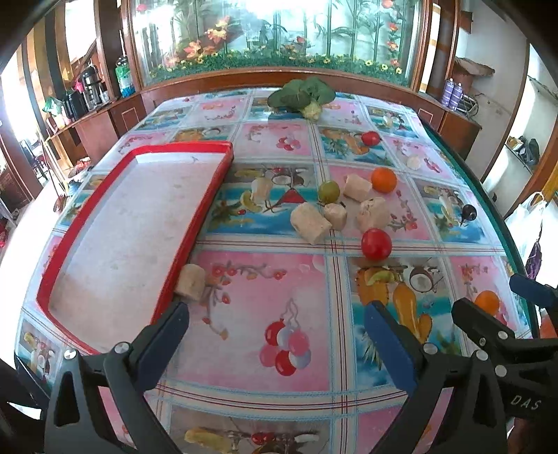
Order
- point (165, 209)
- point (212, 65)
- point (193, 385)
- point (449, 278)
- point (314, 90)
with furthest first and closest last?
point (212, 65) > point (314, 90) > point (165, 209) > point (449, 278) > point (193, 385)

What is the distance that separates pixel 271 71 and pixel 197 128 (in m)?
0.893

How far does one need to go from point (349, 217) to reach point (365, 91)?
47.75 inches

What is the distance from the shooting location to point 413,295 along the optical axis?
6.85 inches

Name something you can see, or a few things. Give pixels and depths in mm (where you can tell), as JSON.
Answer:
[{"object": "green fruit", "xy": [329, 190], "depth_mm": 228}, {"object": "red-rimmed tray", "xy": [206, 195], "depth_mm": 206}, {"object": "red tomato", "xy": [376, 243], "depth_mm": 182}, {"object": "dark small fruit", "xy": [468, 211]}]

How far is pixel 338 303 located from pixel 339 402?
3.32 inches

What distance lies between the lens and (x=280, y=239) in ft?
0.698

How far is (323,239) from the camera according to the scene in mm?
212

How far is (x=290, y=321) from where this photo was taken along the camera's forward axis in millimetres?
165

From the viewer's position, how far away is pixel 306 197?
0.814 ft

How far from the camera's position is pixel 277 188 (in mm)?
257

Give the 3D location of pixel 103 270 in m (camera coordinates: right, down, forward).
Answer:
(-0.194, 0.034, 0.182)

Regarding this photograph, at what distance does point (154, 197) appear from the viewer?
248 millimetres

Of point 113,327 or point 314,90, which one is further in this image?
point 314,90

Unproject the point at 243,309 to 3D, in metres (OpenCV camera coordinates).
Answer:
(-0.027, 0.057, 0.170)

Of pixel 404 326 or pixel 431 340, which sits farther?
pixel 431 340

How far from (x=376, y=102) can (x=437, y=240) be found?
0.442 metres

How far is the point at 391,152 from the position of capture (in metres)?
0.327
